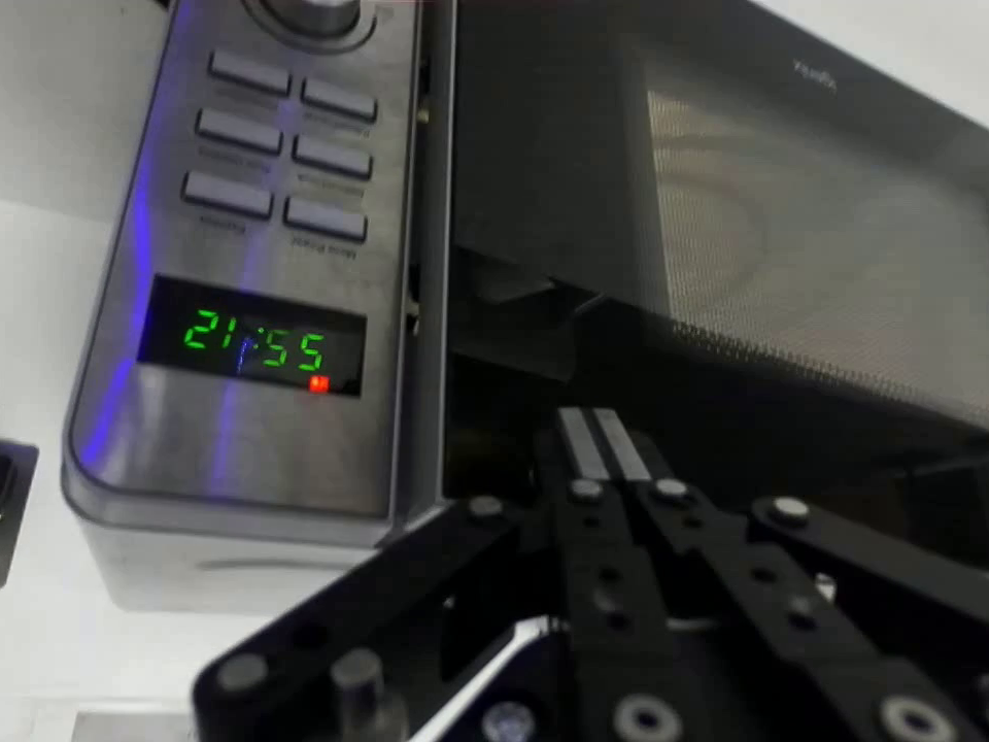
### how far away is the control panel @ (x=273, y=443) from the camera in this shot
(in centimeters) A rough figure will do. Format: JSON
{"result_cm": 17}

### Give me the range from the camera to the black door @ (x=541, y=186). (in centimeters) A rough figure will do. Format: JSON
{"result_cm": 21}

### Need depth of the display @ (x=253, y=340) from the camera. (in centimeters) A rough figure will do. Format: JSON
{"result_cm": 18}

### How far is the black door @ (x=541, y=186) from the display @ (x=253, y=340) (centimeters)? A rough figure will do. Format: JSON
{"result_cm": 10}

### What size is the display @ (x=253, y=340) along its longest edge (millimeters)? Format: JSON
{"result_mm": 54}

